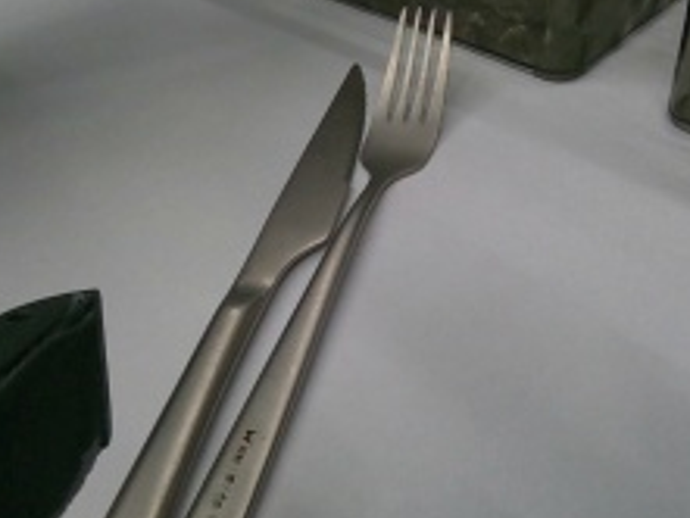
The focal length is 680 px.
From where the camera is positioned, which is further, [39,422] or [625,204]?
[625,204]

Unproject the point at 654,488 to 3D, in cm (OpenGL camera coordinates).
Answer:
(6.2, -4.6, -13.4)

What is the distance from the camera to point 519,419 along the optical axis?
0.489 feet

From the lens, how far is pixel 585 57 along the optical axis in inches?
8.97

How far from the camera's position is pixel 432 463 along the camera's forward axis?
0.146m

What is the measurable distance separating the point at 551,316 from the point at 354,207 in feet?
0.218

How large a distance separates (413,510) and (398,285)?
6.1cm

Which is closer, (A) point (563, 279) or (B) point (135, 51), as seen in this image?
(A) point (563, 279)

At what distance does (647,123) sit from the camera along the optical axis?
21.0 cm

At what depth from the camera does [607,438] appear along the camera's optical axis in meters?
0.143

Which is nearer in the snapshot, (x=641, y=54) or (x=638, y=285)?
(x=638, y=285)

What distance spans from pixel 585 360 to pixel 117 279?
0.434ft

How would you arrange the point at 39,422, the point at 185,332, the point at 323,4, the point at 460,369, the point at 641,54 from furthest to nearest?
the point at 323,4 > the point at 641,54 > the point at 185,332 > the point at 460,369 > the point at 39,422

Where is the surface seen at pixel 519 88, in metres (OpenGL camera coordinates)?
(0.060, 0.059, -0.232)

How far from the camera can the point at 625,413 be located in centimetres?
14.5

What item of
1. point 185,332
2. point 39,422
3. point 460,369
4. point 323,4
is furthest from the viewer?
point 323,4

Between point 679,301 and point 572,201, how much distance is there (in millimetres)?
43

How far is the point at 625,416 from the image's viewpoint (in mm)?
145

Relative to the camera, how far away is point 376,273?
186 mm

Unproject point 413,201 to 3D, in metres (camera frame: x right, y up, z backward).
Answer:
(0.021, 0.017, -0.203)

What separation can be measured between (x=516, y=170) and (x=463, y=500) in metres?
0.105

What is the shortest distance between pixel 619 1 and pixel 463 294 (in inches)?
5.02

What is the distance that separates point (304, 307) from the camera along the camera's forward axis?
17.8 cm
